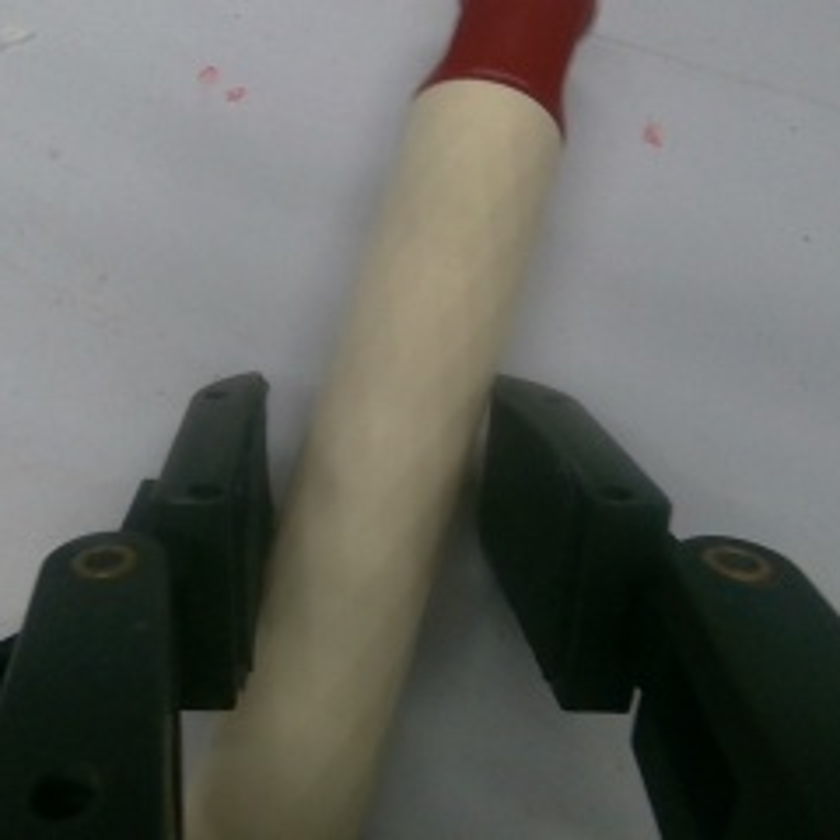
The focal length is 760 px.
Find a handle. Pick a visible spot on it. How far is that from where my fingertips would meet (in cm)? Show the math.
Where the fingertips would meet: at (377, 463), depth: about 11.2 cm
Handle: at (400, 435), depth: about 8.7 cm
Ahead = object depth - fingertip depth = 8.7 - 11.2 = -2.5 cm
Right of the fingertips: about 0.1 cm
Down from the fingertips: about -0.5 cm
Total distance = sqrt(ahead^2 + right^2 + down^2) = sqrt((-2.5)^2 + 0.1^2 + (-0.5)^2) = 2.6 cm
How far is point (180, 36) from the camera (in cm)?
13.4
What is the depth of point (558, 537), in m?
0.077
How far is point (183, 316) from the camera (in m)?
0.119
